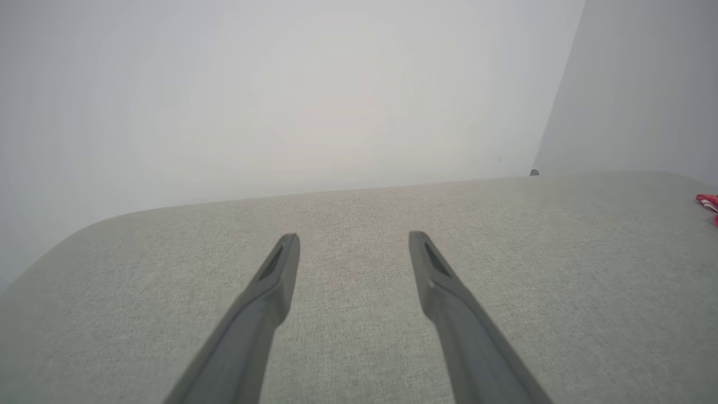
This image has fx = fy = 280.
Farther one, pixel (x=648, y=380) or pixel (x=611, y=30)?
pixel (x=611, y=30)
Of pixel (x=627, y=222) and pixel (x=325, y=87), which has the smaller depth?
pixel (x=627, y=222)
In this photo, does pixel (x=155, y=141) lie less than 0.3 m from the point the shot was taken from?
no
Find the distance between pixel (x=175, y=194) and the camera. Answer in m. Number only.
0.577
